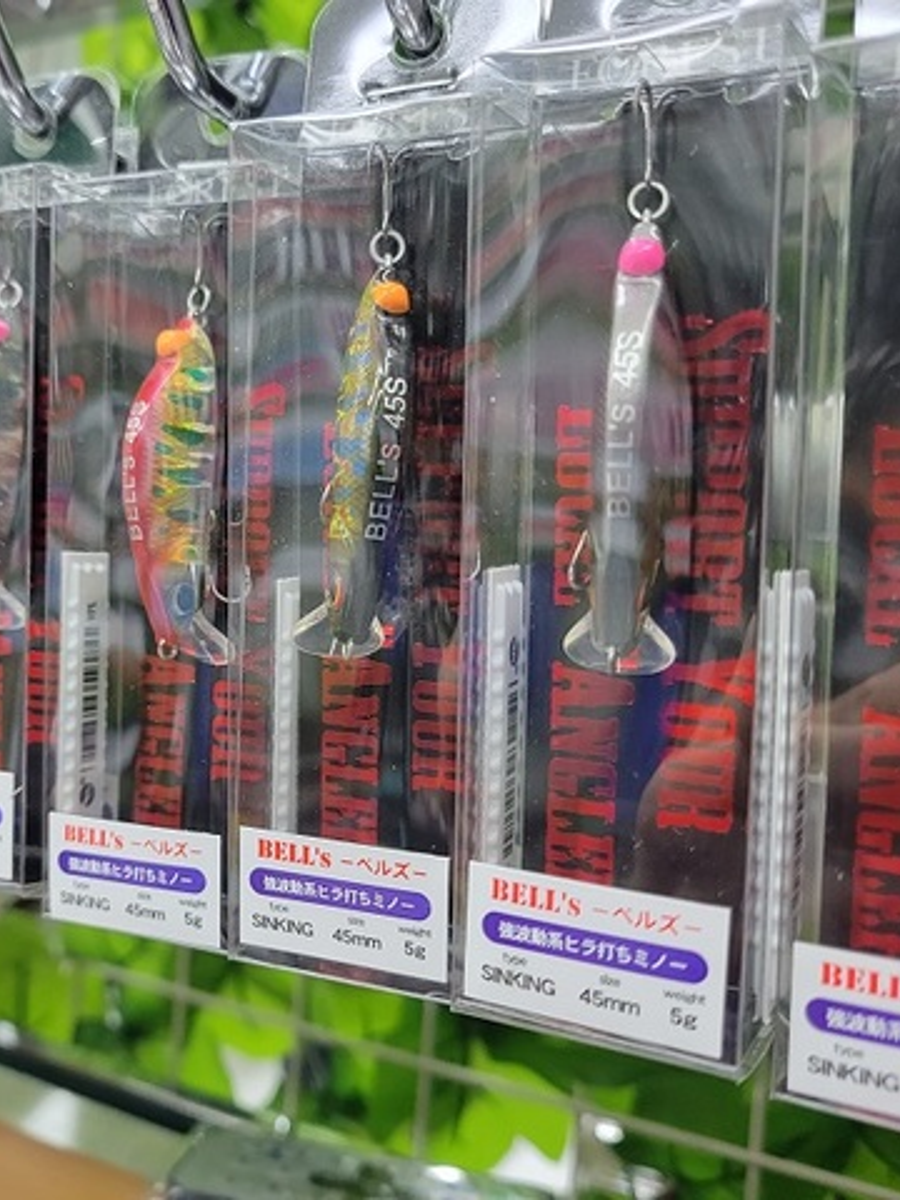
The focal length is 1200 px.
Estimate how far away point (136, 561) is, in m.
0.164
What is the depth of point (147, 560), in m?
0.164
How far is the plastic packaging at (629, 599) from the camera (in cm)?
13.2
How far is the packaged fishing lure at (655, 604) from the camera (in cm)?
13.2
